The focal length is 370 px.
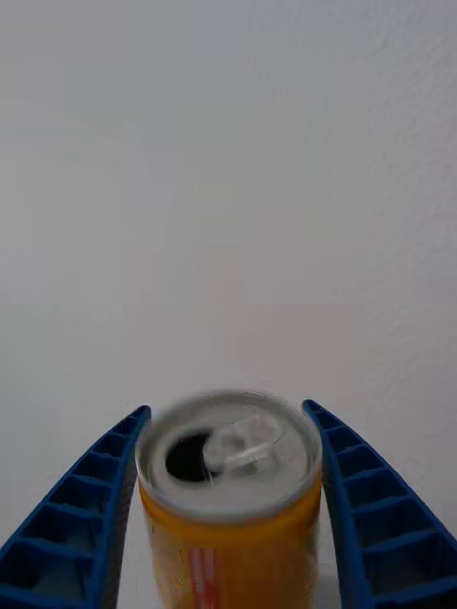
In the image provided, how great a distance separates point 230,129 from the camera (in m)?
0.24

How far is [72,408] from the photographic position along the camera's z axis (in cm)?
35.2

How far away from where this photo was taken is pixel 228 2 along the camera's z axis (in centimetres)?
22.0

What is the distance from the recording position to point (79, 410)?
1.147ft

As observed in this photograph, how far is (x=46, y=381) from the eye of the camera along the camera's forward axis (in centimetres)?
35.6
